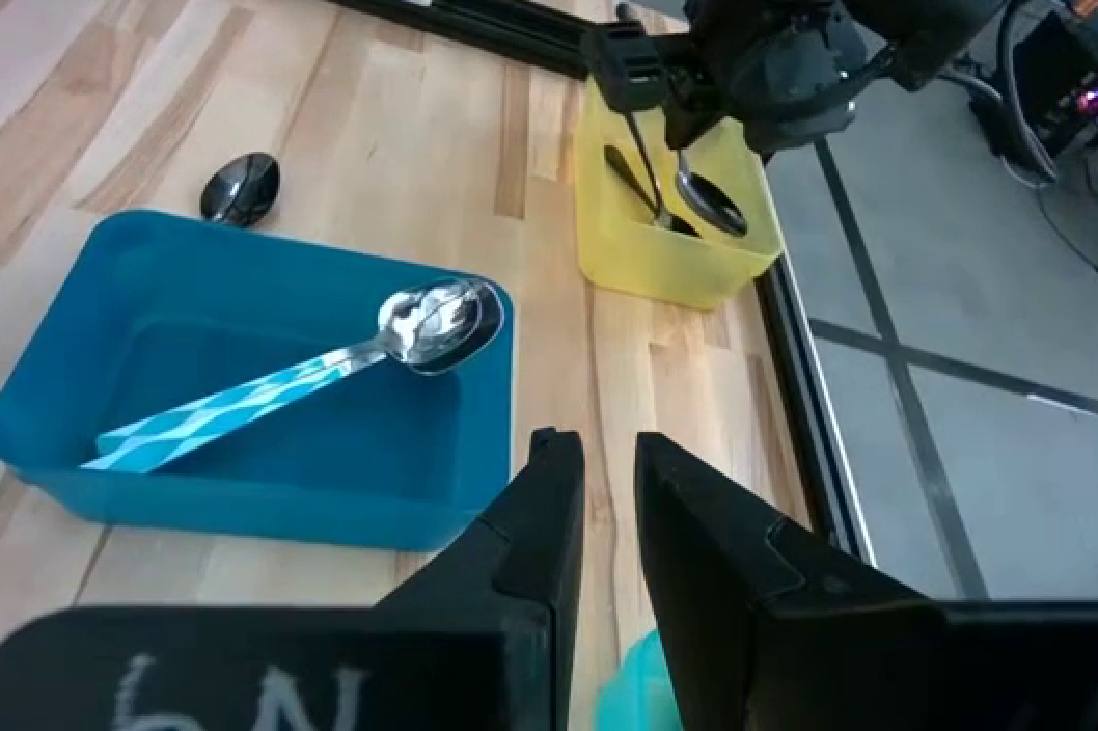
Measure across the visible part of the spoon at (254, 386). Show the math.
Actual span ≈ 18.3 cm
Endpoints: (97, 440), (500, 304)
Apparent span = sqrt((500 - 97)^2 + (440 - 304)^2) = 425 px
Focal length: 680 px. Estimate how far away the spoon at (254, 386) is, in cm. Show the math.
Distance = focal length * actual span / apparent span = 680 * 18.3 / 425 = 29.3 cm
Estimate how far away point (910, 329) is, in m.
2.04
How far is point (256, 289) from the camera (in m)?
0.33
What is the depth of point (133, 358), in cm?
32.1
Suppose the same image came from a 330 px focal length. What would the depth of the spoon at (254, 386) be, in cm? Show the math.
Distance = focal length * actual span / apparent span = 330 * 18.3 / 425 = 14.2 cm
